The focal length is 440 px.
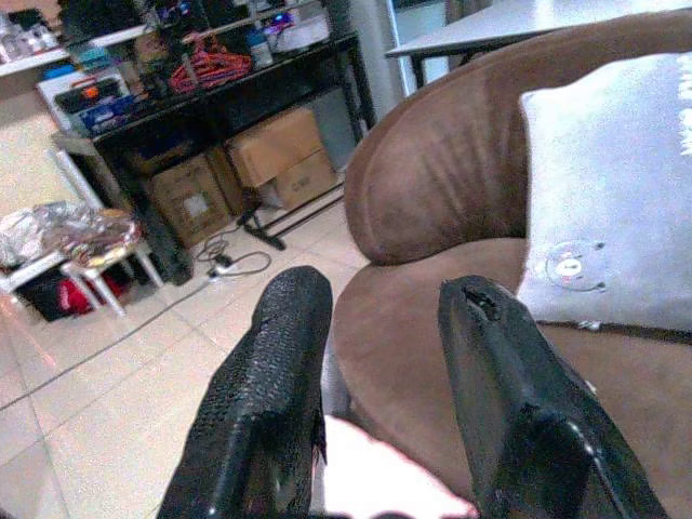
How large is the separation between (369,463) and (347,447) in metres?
0.050

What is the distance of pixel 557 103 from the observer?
74.2 cm

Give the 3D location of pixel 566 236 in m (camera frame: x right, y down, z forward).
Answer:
(0.311, -0.032, 0.649)

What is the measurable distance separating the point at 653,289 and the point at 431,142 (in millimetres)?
502

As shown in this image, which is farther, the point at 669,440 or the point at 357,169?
the point at 357,169

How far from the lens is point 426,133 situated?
929mm

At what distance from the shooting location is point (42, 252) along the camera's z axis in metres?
1.996

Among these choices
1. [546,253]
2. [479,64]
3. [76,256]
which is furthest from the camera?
[76,256]

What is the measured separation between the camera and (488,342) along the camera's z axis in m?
0.081

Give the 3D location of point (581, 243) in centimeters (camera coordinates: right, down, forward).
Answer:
(32.4, -2.1, 63.2)

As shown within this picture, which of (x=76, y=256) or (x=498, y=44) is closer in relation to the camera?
(x=498, y=44)

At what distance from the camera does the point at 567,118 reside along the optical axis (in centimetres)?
70.6

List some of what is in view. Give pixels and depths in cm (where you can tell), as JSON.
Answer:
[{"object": "dark shelf", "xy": [217, 119]}, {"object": "pink pillow", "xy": [378, 481], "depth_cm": 64.8}]

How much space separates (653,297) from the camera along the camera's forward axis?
592mm

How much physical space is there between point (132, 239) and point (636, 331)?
1807 mm

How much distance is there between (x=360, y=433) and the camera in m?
0.730

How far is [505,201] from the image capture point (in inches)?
37.11

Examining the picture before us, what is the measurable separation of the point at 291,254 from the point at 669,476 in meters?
1.644
